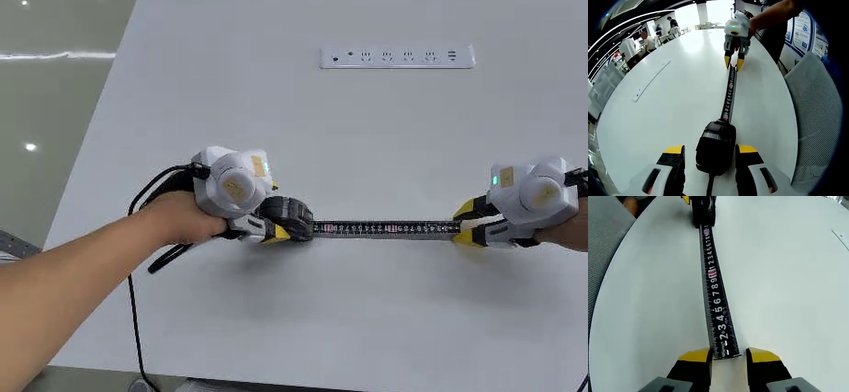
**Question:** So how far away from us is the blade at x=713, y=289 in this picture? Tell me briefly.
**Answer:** The blade at x=713, y=289 is at a depth of 15 centimetres.

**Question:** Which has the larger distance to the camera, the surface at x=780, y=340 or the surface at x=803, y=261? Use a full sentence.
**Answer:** Of the surface at x=780, y=340 and the surface at x=803, y=261, the more distant from the viewpoint is the surface at x=803, y=261.

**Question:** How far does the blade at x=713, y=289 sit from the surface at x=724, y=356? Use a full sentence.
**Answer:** The actual distance between the surface at x=724, y=356 and the blade at x=713, y=289 is close to 8 centimetres.

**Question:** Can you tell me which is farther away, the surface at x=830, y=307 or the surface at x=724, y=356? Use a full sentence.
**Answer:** Between the surface at x=830, y=307 and the surface at x=724, y=356, the greater distance from the camera belongs to the surface at x=830, y=307.

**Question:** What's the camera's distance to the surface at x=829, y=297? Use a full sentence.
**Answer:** The surface at x=829, y=297 lies at roughly 15 centimetres from the camera.

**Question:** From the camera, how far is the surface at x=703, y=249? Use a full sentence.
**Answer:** Along the camera's viewing axis, the surface at x=703, y=249 is 19 centimetres out.

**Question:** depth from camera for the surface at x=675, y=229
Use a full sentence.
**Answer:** The camera sees the surface at x=675, y=229 at a depth of 24 centimetres.

